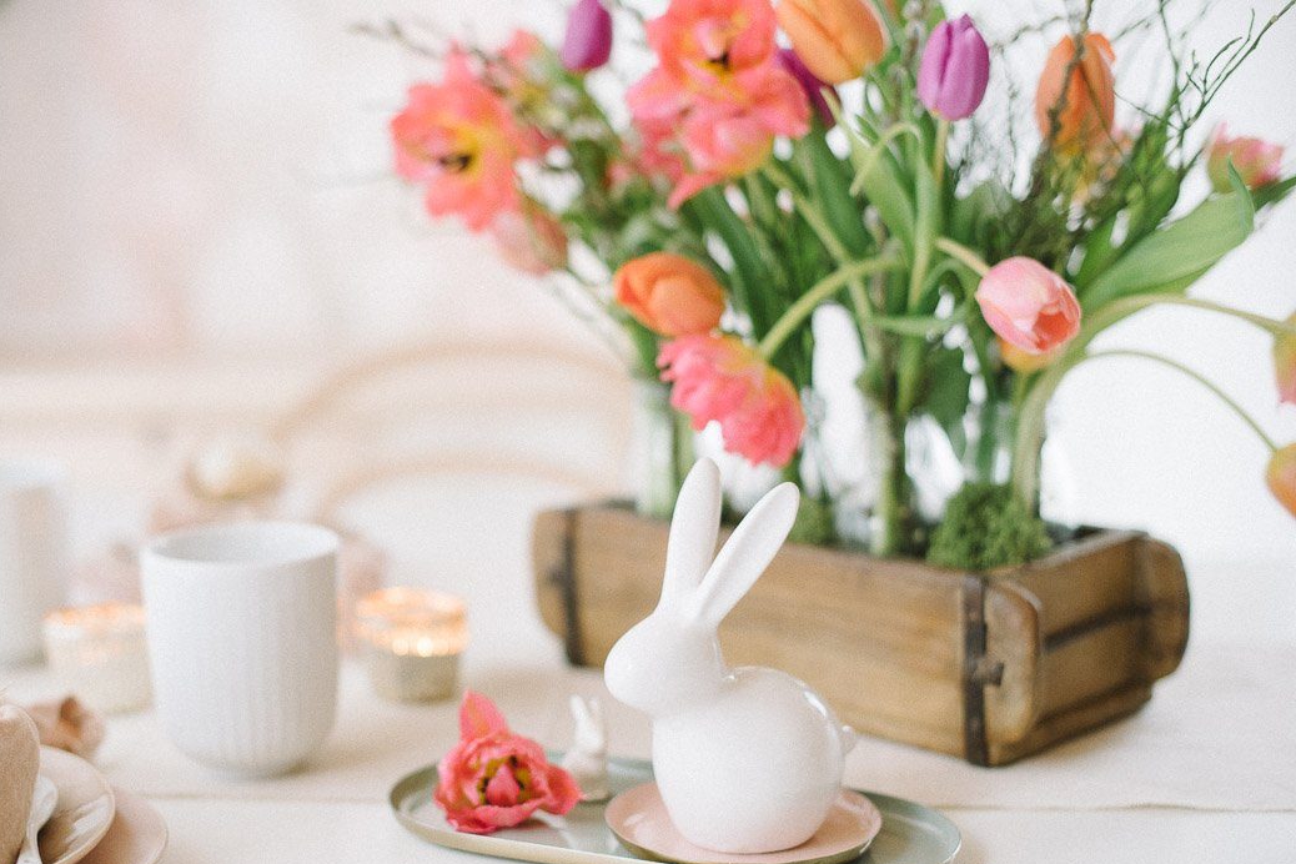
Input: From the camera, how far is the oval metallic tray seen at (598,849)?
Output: around 86.4cm
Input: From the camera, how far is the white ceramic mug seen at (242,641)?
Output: around 92.3cm
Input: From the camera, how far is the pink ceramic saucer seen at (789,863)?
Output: around 82.9cm
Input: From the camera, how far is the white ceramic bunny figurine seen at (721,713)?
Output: around 83.5cm
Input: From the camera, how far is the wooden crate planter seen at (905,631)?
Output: around 97.5cm
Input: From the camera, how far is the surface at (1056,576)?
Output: around 96.5cm
